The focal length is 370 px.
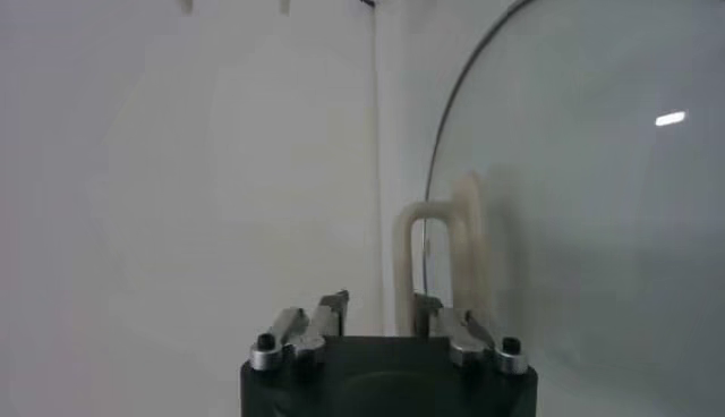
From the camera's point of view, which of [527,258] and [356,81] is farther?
[356,81]

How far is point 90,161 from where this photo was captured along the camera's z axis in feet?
1.634

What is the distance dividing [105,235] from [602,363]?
566 millimetres

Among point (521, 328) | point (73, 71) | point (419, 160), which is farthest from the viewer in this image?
point (73, 71)

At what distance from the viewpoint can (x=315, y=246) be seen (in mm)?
538

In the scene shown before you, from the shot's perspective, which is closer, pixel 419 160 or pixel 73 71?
pixel 419 160

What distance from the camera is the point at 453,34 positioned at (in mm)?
288

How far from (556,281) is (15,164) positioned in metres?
0.638

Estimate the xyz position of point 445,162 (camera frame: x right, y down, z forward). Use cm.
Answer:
(6.8, -3.9, 31.0)

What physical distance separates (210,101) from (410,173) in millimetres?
314

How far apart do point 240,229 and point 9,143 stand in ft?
1.035

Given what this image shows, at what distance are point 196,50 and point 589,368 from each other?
0.571m

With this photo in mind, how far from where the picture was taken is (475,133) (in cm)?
26.2

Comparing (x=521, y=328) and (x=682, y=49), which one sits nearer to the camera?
(x=682, y=49)

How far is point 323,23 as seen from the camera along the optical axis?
21.43 inches

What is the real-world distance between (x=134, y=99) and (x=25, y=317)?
1.052 feet

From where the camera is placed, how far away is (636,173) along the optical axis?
14.3 centimetres

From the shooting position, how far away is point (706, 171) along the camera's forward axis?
4.70 inches

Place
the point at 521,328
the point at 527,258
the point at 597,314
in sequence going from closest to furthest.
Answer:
the point at 597,314, the point at 527,258, the point at 521,328

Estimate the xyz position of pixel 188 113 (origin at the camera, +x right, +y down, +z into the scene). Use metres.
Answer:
(-0.245, -0.134, 0.517)

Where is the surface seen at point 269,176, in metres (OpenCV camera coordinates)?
(-0.136, -0.048, 0.531)

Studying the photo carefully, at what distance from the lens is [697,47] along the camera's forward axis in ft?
0.394

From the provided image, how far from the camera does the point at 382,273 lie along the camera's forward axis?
0.534 metres
